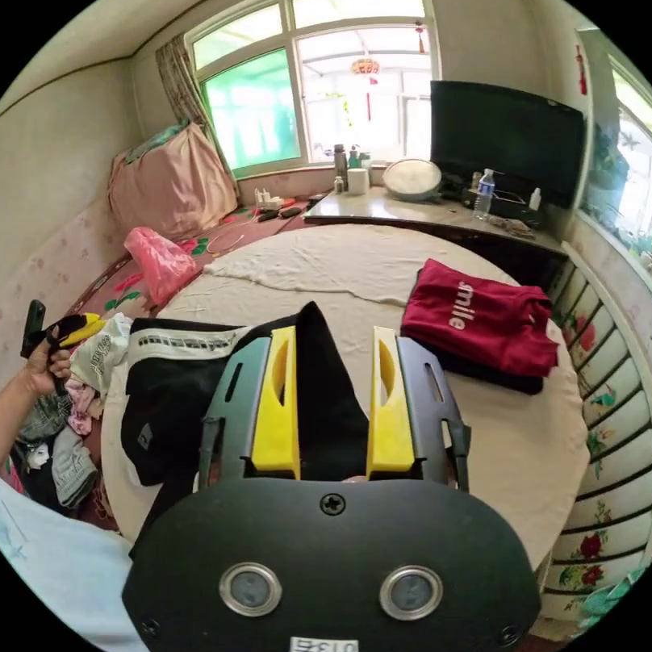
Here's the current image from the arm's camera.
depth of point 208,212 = 1.426m.
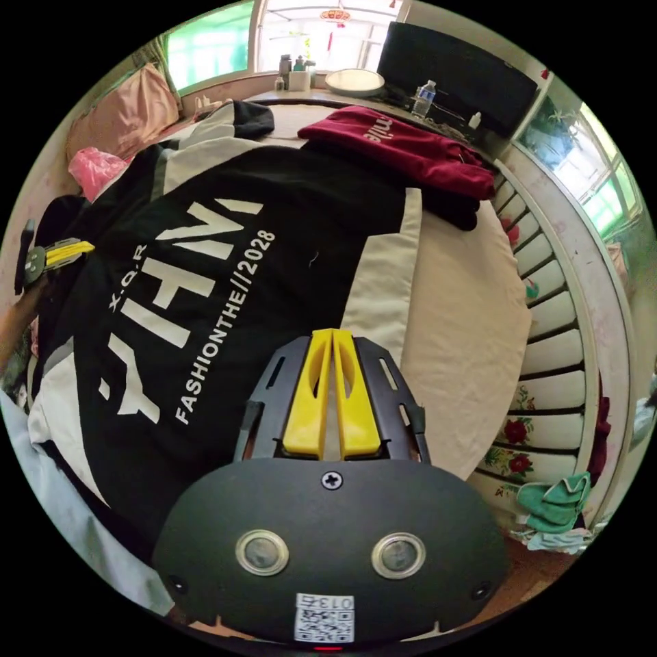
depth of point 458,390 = 0.185m.
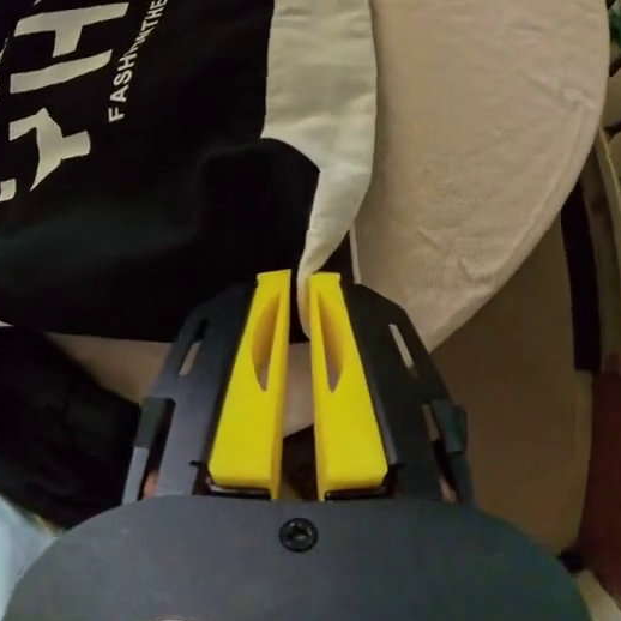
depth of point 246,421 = 0.071m.
